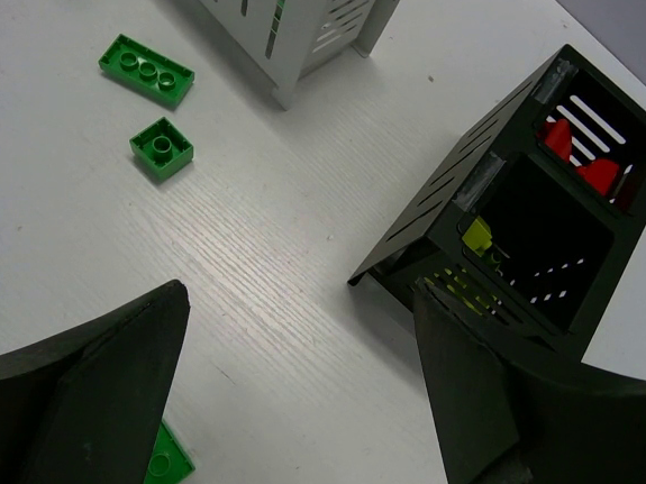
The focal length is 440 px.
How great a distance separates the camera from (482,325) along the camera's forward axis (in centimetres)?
10.5

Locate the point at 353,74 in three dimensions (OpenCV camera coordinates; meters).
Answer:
(0.028, -0.153, 0.401)

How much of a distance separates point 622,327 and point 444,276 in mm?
265

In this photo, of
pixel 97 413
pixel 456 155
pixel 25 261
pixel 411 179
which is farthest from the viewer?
pixel 411 179

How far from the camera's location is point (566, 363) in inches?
3.28

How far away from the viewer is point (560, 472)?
6.4 cm

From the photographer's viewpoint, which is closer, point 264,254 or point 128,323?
point 128,323

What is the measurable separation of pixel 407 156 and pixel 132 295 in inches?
9.97

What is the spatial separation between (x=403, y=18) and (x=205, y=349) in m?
0.364

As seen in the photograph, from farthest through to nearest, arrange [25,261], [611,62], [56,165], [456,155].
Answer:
1. [611,62]
2. [456,155]
3. [56,165]
4. [25,261]

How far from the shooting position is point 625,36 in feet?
1.600

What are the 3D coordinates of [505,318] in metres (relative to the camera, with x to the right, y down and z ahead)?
(0.100, 0.042, 0.241)

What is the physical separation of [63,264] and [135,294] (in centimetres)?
5.2

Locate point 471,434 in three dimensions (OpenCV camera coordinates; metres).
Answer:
(0.032, 0.042, 0.095)

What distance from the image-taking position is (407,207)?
0.371 metres

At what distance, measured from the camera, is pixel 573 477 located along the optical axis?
62mm

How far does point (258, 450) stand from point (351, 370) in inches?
3.36

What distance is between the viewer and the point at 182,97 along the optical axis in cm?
34.8

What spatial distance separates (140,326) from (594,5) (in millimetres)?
584

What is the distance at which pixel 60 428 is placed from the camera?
0.076 meters

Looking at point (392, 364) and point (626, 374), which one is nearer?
point (392, 364)

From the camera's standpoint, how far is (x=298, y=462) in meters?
0.300

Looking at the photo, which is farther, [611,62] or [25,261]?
[611,62]
